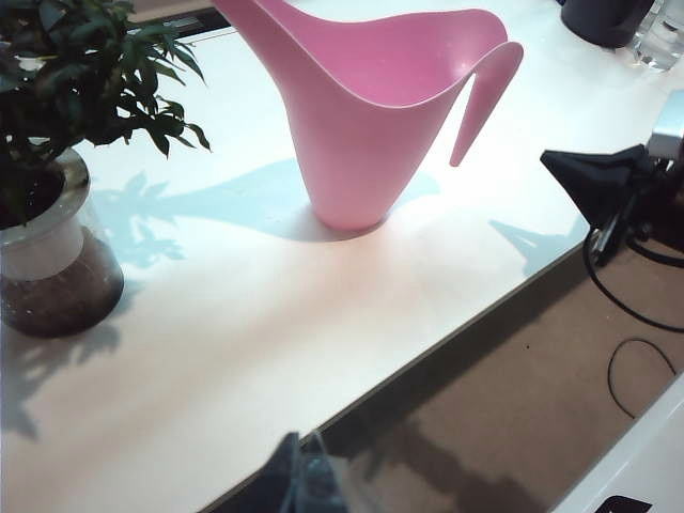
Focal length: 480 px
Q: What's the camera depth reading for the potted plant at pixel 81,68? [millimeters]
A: ~223 mm
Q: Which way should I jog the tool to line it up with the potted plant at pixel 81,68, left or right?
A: Left
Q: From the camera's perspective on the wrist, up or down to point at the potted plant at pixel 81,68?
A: Up
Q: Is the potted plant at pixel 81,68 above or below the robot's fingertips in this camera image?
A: Above
